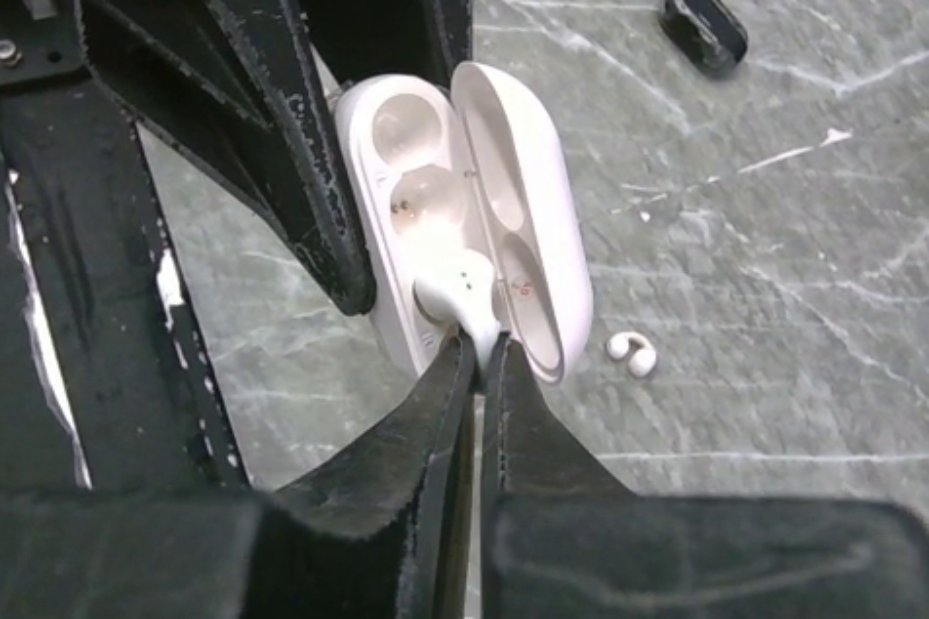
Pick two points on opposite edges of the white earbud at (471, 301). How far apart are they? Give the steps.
True size ≈ 1.7 cm
Edge pixels: (436, 266), (501, 331)
Size in the image = √((501 − 436)² + (331 − 266)²) = 92 px
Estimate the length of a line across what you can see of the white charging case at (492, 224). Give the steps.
True size ≈ 3.8 cm
Edge pixels: (370, 247), (574, 210)
Size in the image = √((574 − 370)² + (247 − 210)²) = 207 px
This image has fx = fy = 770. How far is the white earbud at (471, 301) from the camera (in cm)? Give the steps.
Depth = focal length × true size ÷ size in the image = 770 × 1.7 ÷ 92 = 14.2 cm
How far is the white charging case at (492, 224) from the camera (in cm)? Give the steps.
Depth = focal length × true size ÷ size in the image = 770 × 3.8 ÷ 207 = 14.1 cm
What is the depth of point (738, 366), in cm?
44.6
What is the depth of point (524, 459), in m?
0.087
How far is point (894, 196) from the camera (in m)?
0.516
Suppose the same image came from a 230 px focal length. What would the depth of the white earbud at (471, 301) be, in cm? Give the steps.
Depth = focal length × true size ÷ size in the image = 230 × 1.7 ÷ 92 = 4.2 cm
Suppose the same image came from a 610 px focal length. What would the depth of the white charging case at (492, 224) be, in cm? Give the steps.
Depth = focal length × true size ÷ size in the image = 610 × 3.8 ÷ 207 = 11.2 cm
